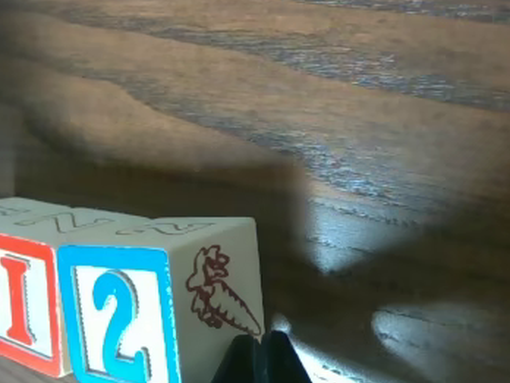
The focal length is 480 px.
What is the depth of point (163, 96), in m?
0.114
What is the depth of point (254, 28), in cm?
9.9
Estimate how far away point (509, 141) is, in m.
0.078
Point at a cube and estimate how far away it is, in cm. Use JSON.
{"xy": [15, 247], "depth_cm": 10.1}
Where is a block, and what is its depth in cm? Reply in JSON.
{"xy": [161, 286], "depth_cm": 8.1}
